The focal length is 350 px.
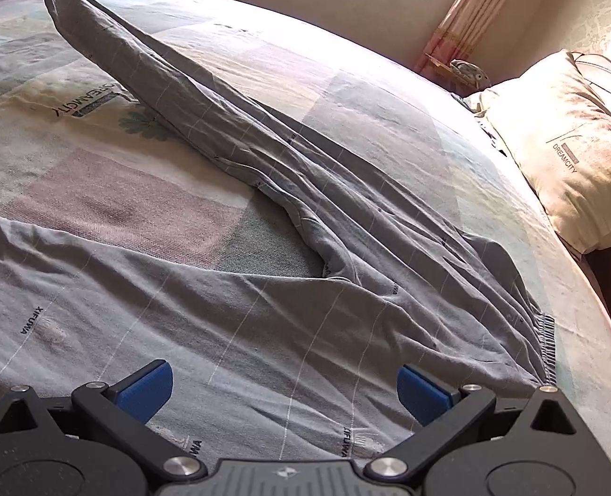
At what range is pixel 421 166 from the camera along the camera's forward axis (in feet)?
1.64

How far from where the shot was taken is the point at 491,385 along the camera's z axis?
23.4 cm

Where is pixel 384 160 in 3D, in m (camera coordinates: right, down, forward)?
(0.108, -0.120, 0.459)

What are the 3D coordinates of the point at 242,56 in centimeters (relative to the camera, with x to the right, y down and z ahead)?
(-11.0, -35.6, 57.0)

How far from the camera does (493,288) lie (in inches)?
13.56

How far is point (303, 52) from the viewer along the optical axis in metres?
0.75

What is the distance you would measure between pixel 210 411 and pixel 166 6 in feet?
3.43

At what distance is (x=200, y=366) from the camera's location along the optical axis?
17.8 cm

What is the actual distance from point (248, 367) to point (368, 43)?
2483mm

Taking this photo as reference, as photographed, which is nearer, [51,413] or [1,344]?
[51,413]

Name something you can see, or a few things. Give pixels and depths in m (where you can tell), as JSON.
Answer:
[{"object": "pillow", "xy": [580, 162]}, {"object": "waistband", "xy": [545, 345], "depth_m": 0.295}]

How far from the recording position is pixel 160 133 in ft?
1.05

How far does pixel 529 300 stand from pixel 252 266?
0.32 m

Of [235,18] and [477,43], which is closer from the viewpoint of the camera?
[235,18]

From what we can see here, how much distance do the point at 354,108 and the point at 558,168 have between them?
0.52m

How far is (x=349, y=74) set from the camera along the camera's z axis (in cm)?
75.1

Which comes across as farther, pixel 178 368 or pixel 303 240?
pixel 303 240

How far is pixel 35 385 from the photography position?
5.06 inches
